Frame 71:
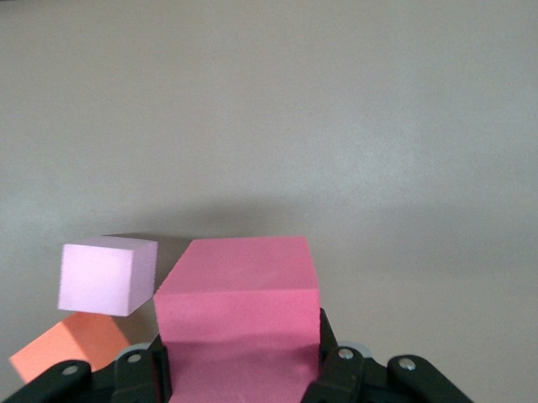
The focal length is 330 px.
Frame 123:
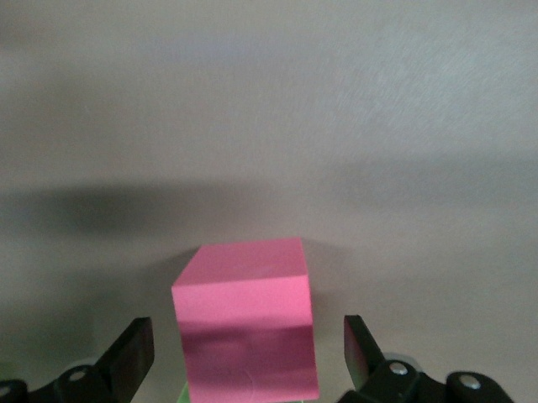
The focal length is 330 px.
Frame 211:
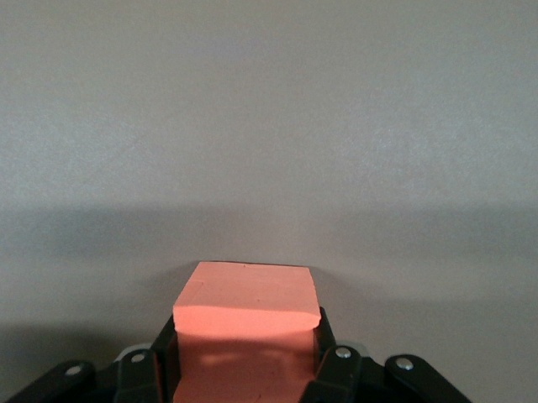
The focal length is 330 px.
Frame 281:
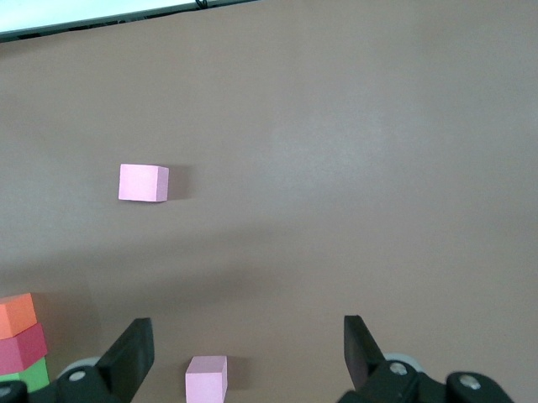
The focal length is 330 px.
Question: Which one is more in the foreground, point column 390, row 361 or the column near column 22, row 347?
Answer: point column 390, row 361

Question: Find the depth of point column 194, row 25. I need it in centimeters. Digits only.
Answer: 57.9

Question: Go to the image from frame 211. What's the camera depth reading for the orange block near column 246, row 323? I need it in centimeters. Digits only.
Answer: 13.2

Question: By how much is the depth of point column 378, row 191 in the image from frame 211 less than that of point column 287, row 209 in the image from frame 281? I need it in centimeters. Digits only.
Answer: 40.0

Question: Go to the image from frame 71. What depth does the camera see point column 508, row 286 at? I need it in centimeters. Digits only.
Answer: 32.5

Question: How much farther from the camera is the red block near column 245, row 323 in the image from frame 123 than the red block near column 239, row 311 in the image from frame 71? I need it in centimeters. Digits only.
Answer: 2.0

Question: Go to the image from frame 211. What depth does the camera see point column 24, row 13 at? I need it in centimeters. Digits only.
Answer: 18.9

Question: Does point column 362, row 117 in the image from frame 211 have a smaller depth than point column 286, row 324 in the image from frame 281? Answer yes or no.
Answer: yes

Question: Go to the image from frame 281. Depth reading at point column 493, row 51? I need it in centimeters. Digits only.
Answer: 57.0

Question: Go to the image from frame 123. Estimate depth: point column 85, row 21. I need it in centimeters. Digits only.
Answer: 17.6

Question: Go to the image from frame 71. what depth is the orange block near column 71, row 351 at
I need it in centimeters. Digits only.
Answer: 28.7

